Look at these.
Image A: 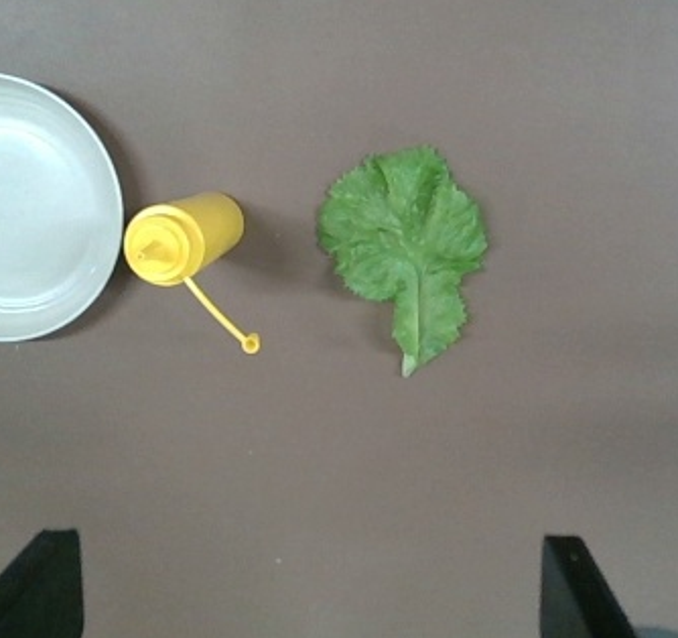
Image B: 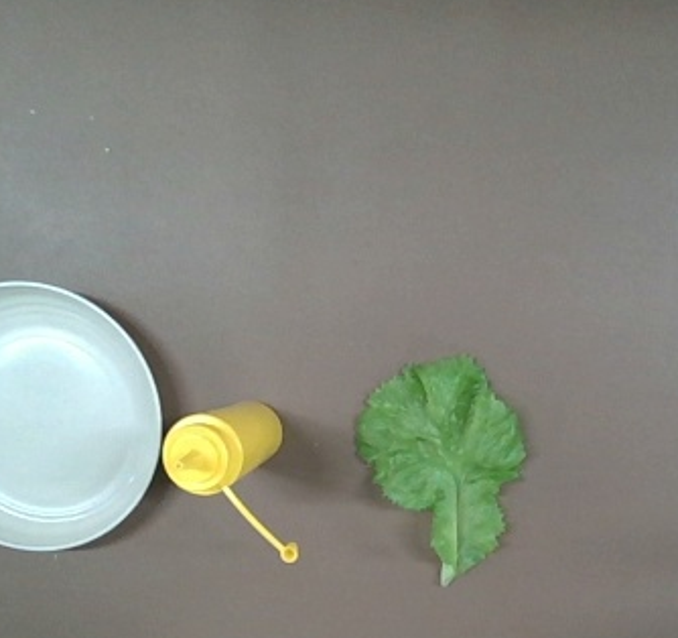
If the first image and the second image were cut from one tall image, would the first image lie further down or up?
down

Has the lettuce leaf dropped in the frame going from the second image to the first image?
no

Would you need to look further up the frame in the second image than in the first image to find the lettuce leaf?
no

